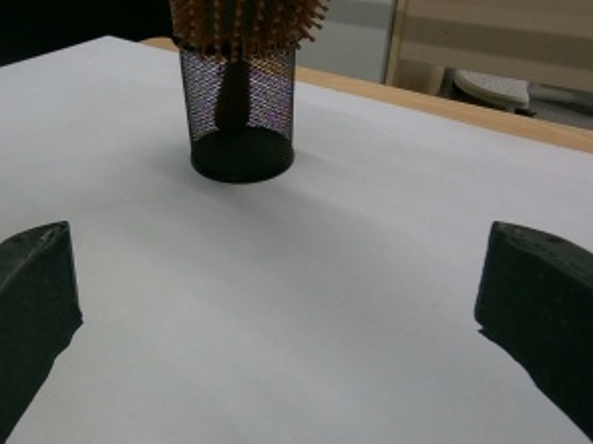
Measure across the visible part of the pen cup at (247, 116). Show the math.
Physical size ≈ 7.5 cm
Edges: (188, 115), (293, 117)
Size in the image = √((293 - 188)² + (117 - 115)²) = 105 px
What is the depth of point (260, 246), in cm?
26.6
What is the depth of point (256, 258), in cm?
25.7
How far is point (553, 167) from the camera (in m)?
0.323
